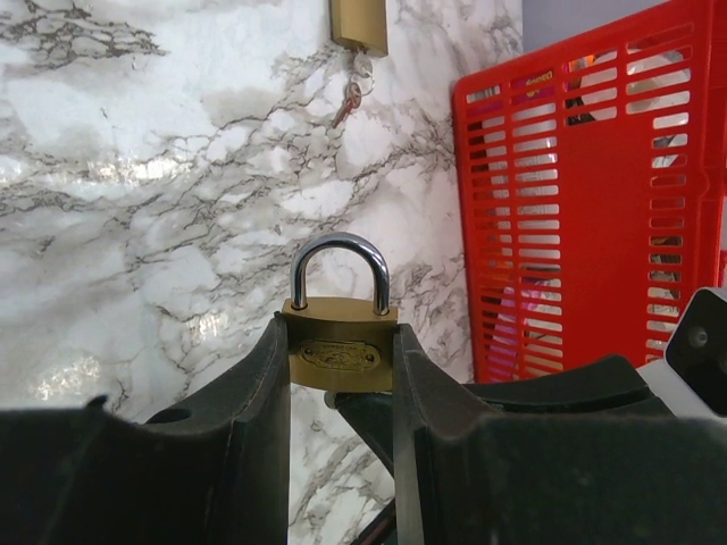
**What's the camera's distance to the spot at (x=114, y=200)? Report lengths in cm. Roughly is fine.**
21 centimeters

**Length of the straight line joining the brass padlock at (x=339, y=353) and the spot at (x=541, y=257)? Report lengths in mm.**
384 millimeters

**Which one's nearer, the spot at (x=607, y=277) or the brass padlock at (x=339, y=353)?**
the brass padlock at (x=339, y=353)

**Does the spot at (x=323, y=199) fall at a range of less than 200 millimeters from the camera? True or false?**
false

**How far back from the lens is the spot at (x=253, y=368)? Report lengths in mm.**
99 millimeters

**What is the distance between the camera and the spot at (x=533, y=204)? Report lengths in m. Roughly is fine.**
0.44 meters

